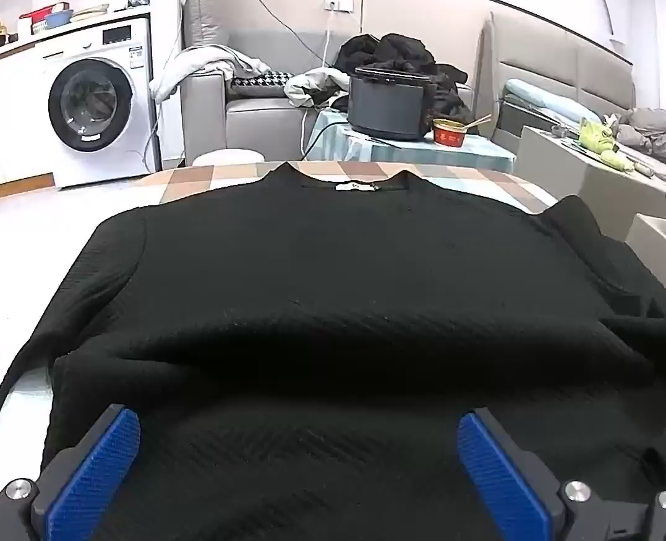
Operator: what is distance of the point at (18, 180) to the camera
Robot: 1.92 m.
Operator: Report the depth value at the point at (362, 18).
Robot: 2.45 m.
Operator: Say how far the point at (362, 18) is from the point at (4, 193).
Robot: 2.96 m.
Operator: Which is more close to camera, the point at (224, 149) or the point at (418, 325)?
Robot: The point at (418, 325).
